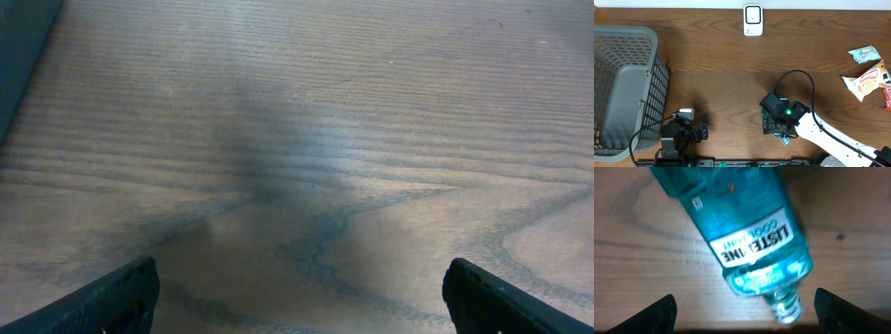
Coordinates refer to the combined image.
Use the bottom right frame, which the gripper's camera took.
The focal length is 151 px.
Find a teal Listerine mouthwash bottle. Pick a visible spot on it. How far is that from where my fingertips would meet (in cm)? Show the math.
Where the fingertips would meet: pixel (740, 305), depth ≈ 9.5 cm
Teal Listerine mouthwash bottle: pixel (747, 227), depth ≈ 9.8 cm
Ahead = object depth - fingertip depth = 9.8 - 9.5 = 0.3 cm
Right of the fingertips ≈ 0.4 cm
Down from the fingertips ≈ -4.9 cm
Total distance = √(ahead² + right² + down²) = √(0.3² + 0.4² + (-4.9)²) = 4.9 cm
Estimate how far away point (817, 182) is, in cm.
12.0
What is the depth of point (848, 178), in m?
0.118
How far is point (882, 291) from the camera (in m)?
0.165
